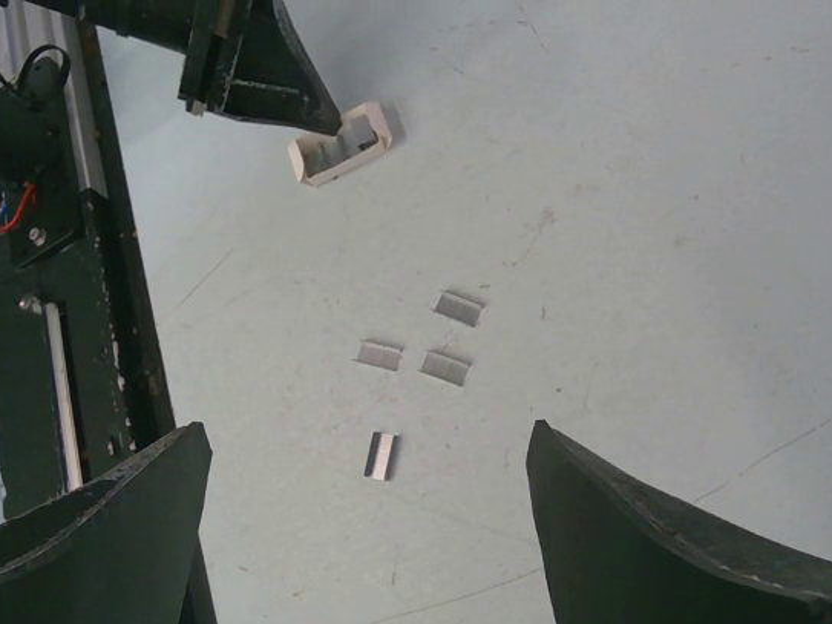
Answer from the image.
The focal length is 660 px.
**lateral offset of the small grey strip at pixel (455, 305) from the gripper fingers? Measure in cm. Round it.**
5 to the right

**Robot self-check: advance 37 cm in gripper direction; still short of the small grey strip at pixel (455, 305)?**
no

